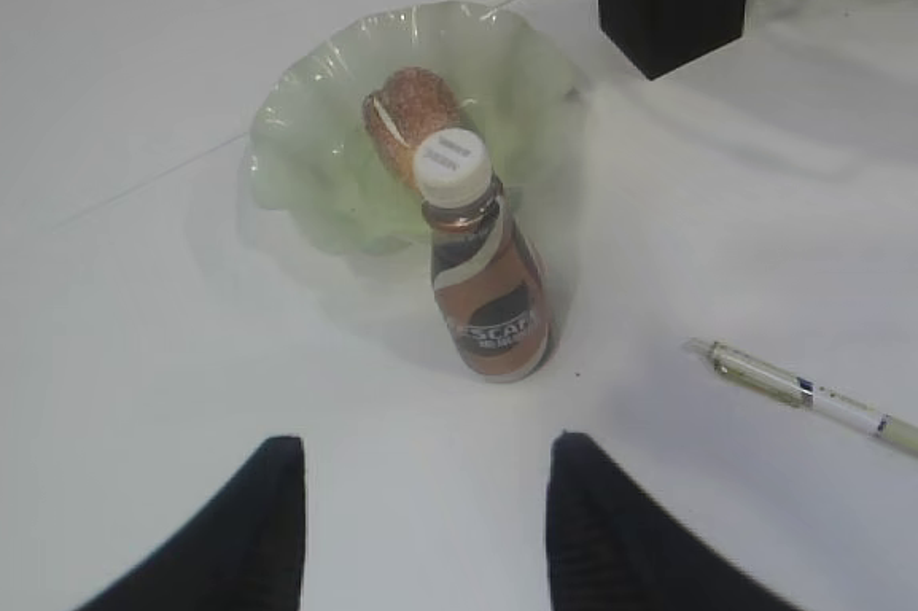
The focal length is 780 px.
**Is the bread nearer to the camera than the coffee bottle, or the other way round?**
The coffee bottle

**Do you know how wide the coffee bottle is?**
4.9 cm

